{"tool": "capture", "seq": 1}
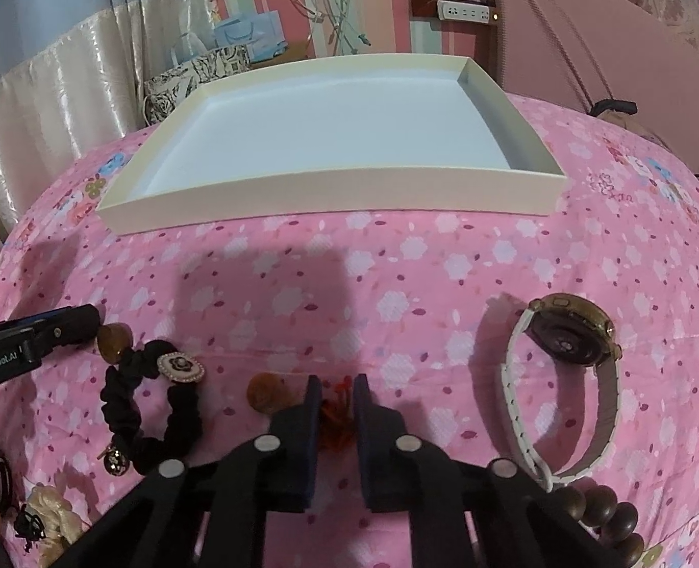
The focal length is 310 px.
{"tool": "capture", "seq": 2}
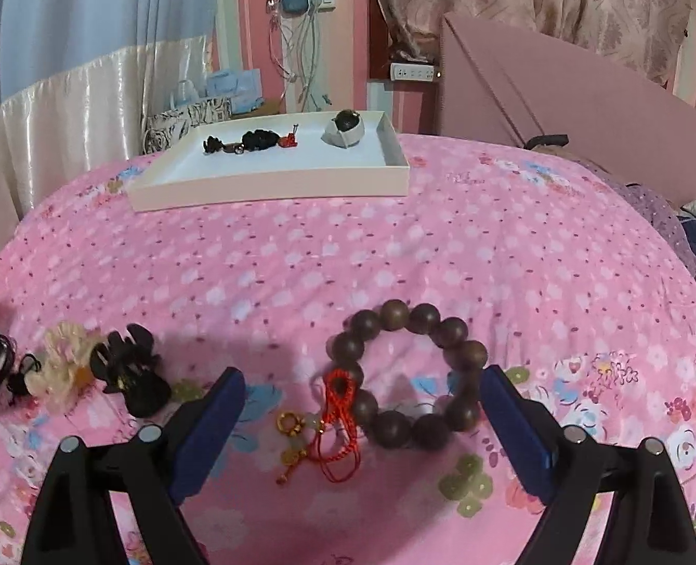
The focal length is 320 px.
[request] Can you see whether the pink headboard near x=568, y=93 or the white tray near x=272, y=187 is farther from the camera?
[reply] the pink headboard
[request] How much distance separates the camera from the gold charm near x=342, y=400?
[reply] 5.6 in
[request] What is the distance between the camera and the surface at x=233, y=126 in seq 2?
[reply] 18.7 in
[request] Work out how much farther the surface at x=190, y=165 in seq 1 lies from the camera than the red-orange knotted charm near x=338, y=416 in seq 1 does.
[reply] 5.2 in
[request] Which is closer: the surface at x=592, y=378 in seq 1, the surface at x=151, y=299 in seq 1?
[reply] the surface at x=592, y=378 in seq 1
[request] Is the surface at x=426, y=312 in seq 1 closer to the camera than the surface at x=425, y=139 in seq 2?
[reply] yes
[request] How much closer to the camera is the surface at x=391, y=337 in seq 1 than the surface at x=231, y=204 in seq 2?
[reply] 7.3 in
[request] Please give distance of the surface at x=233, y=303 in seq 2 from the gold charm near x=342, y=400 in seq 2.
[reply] 4.6 in
